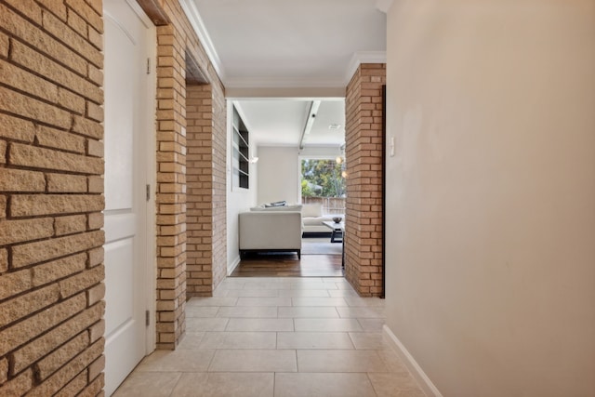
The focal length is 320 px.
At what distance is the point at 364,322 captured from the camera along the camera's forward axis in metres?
2.54

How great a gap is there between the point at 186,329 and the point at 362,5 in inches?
106

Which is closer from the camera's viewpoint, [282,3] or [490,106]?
[490,106]

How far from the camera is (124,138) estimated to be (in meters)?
1.67

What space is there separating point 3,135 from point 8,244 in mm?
269

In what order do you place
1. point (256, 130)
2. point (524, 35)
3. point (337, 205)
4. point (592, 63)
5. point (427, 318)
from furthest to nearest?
point (337, 205), point (256, 130), point (427, 318), point (524, 35), point (592, 63)

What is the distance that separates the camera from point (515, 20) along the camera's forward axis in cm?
97

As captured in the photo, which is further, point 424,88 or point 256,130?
point 256,130

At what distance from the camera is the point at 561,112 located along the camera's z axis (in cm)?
81

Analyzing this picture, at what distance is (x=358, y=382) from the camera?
5.60 ft

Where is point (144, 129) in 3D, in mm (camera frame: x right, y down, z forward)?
(-895, -403, 1883)

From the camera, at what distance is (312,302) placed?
9.79 ft

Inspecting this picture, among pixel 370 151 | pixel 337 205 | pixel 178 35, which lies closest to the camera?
pixel 178 35

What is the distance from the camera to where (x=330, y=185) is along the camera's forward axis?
9320 mm

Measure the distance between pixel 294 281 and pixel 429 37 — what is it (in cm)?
287

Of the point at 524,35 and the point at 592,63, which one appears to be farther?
the point at 524,35

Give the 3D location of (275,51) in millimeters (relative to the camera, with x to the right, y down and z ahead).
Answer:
(-211, -1416, 3100)

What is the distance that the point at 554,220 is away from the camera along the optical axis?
0.83m

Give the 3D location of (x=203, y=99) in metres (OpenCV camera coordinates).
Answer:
(-0.92, -0.97, 3.14)

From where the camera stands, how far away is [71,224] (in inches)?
40.7

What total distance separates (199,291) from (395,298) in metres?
1.96

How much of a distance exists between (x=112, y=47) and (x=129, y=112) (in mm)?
320

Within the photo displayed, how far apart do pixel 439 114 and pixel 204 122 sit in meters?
2.34
